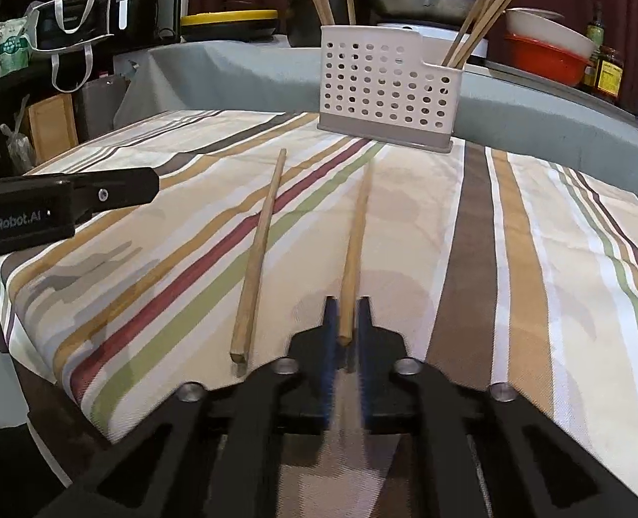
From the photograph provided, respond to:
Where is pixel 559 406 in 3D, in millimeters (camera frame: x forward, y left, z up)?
(91, -99, -67)

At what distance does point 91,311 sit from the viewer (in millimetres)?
133

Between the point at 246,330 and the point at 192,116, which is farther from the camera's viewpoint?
the point at 192,116

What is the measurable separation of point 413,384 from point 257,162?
0.867 feet

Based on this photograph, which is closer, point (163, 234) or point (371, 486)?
point (371, 486)

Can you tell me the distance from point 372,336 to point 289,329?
4.8 cm

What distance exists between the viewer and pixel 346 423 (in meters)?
0.100

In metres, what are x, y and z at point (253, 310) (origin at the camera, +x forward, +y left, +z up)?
(0.142, 0.031, -0.024)

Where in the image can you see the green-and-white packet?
(11,50)

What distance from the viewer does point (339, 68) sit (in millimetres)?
338

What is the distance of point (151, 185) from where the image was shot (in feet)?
0.450

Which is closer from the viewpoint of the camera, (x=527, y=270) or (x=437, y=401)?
(x=437, y=401)

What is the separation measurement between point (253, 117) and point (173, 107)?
402 millimetres

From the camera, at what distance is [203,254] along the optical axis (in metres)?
0.173

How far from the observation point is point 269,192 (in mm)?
230

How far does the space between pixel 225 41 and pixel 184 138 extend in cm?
45.9

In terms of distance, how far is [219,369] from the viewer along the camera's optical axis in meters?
0.116

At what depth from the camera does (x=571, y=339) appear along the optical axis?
0.117 m
